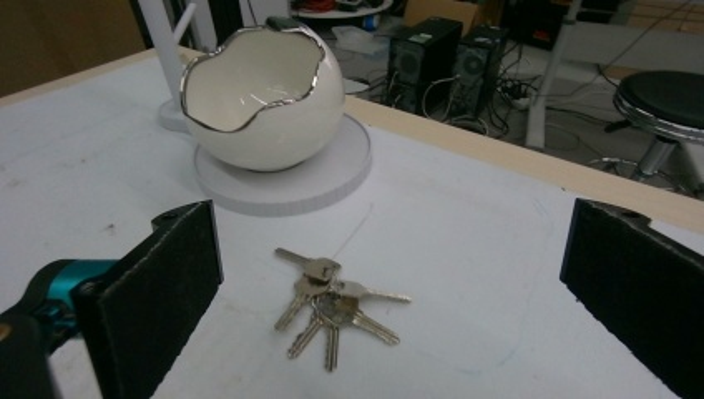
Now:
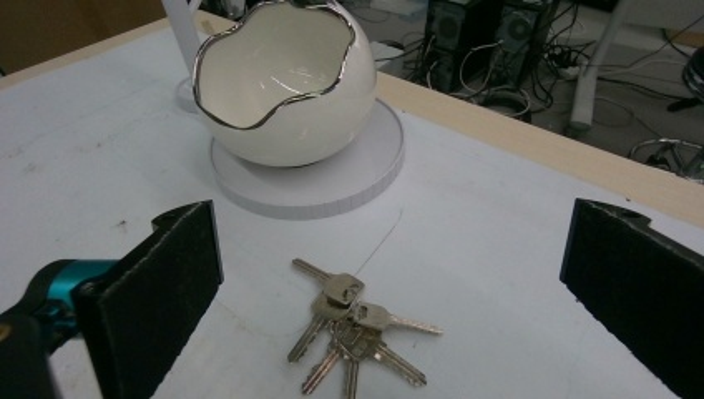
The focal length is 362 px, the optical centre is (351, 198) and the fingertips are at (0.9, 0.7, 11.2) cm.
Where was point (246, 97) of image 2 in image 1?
[228, 111]
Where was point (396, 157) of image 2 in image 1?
[364, 161]
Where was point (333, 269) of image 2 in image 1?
[313, 254]
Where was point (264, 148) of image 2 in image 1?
[246, 151]
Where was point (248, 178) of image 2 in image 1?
[230, 182]
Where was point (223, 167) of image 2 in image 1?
[206, 173]
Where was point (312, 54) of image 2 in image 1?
[287, 73]
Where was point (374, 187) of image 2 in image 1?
[346, 185]
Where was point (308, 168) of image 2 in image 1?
[284, 172]
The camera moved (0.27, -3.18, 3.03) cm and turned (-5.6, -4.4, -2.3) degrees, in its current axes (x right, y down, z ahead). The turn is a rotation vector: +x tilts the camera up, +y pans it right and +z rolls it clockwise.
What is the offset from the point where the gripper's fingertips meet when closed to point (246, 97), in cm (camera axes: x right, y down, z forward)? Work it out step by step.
Match in image 1: (228, 111)
Lens distortion: small
Without the rotation = (228, 111) rotated by (5.6, 4.4, 2.3) degrees = (259, 71)
Parallax in y = 71 - 97 = -26 px
Pixels from centre = 71 - 198 = -127 px
Depth = (focal length * move down - pixels from centre * move ahead) / parallax = (362 * (-3.18) - (-127) * 3.03) / (-26) = (-1151.16 - (-384.81)) / (-26) = -766.35 / (-26) = 29.5 cm
Right of the camera = (x - centre x) * depth / focal length = (246 - 351) * 29.5 / 362 = -8.6 cm
Down from the camera = (y - centre y) * depth / focal length = (97 - 198) * 29.5 / 362 = -8.2 cm
Offset = (right, down, depth) - fingertips = (-8.6, -8.2, 29.5) - (0.9, 0.7, 11.2) = (-9.5, -8.9, 18.3) cm
Would the fingertips close on that exact spot? no
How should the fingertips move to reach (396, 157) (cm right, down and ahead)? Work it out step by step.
Match in image 1: (364, 161)
Lens distortion: small
Without the rotation = (364, 161) rotated by (5.6, 4.4, 2.3) degrees = (395, 126)
Parallax in y = 126 - 157 = -31 px
Pixels from centre = 126 - 198 = -72 px
Depth = (focal length * move down - pixels from centre * move ahead) / parallax = (362 * (-3.18) - (-72) * 3.03) / (-31) = (-1151.16 - (-218.16)) / (-31) = -933 / (-31) = 30.1 cm
Right of the camera = (x - centre x) * depth / focal length = (396 - 351) * 30.1 / 362 = 3.7 cm
Down from the camera = (y - centre y) * depth / focal length = (157 - 198) * 30.1 / 362 = -3.4 cm
Offset = (right, down, depth) - fingertips = (3.7, -3.4, 30.1) - (0.9, 0.7, 11.2) = (2.8, -4.1, 18.9) cm
Would the fingertips close on that exact spot? no
